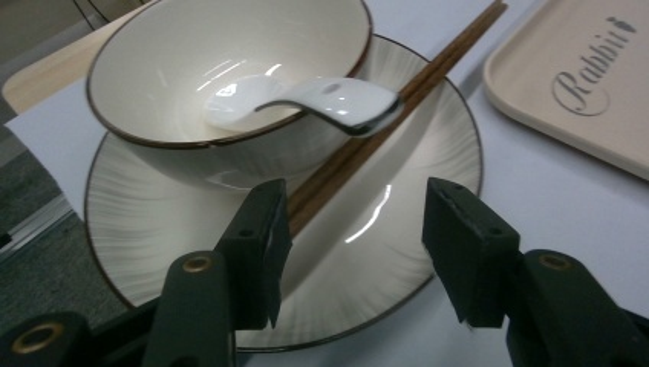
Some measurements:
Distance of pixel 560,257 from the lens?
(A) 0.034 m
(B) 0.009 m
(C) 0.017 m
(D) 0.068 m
D

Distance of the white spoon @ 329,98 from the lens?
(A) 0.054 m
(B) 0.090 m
B

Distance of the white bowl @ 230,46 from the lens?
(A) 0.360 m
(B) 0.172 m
B

